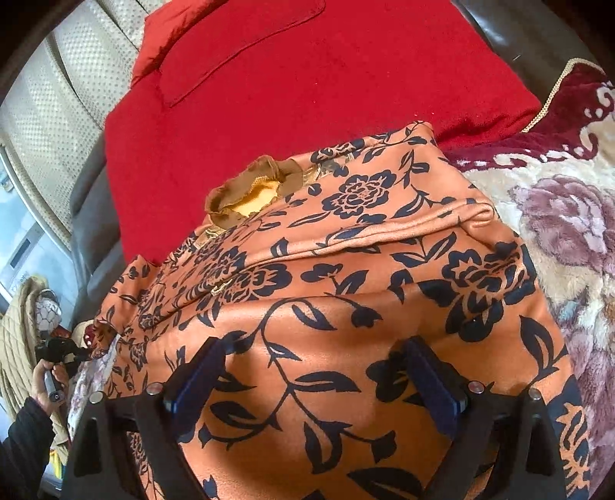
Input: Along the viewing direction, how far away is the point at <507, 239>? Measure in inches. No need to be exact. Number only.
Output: 5
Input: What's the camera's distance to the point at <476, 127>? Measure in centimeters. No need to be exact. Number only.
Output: 22
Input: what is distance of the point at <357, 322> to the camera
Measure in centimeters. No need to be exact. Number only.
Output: 12
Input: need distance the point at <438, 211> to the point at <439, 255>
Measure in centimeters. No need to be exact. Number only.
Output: 3
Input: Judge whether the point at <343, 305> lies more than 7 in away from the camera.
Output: nope
